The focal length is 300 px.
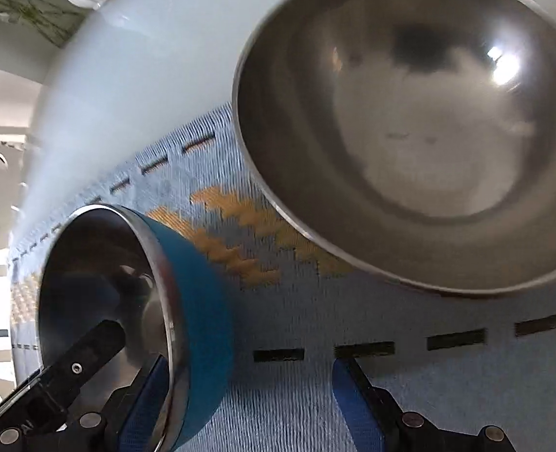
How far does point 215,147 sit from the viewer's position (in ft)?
0.56

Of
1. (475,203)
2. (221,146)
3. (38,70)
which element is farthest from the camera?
(38,70)

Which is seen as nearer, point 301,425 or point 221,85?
point 301,425

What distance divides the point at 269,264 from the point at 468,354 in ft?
0.33

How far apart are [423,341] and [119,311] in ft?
0.52

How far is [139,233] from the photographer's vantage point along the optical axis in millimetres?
94

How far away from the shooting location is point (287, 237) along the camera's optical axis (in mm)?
140

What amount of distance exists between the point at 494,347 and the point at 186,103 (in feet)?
0.73

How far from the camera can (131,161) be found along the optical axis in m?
0.21

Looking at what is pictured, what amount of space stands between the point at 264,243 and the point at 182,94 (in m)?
0.13

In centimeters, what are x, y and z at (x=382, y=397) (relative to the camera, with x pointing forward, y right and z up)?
(7.8, 3.4, -5.1)

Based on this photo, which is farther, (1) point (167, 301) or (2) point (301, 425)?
(2) point (301, 425)

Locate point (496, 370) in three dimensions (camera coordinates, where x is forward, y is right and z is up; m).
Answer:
(0.088, 0.092, -0.052)

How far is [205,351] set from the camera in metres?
0.09

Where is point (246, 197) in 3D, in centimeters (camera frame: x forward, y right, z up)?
(15.5, -1.6, 1.5)

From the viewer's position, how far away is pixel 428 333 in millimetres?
105

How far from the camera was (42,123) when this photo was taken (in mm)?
366

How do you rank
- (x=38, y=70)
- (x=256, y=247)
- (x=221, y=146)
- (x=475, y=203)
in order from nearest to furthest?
(x=475, y=203) → (x=256, y=247) → (x=221, y=146) → (x=38, y=70)

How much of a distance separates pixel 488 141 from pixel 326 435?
153 millimetres

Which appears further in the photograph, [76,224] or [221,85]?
[221,85]

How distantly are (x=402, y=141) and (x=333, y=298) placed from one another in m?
0.08

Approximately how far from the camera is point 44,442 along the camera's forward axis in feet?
0.16

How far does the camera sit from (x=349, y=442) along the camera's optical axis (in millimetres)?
106
